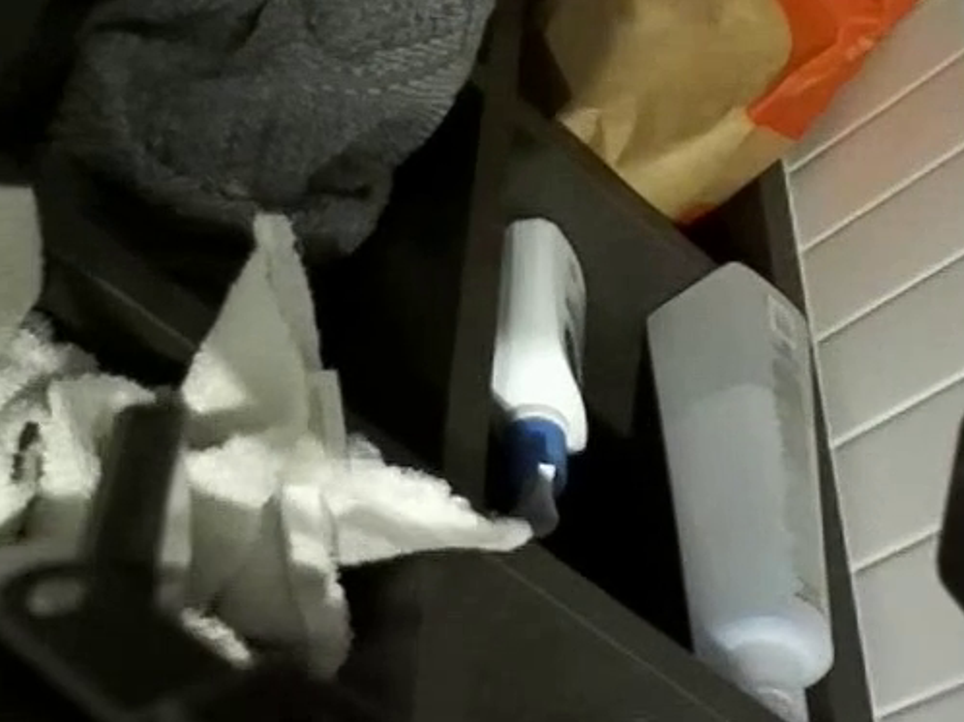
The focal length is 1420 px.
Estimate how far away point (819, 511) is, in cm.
56.5
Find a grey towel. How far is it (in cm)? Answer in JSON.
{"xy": [299, 31], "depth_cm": 52.4}
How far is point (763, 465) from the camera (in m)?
0.560
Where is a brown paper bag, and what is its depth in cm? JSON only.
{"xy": [674, 4], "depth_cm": 68.0}
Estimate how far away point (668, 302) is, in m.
0.650
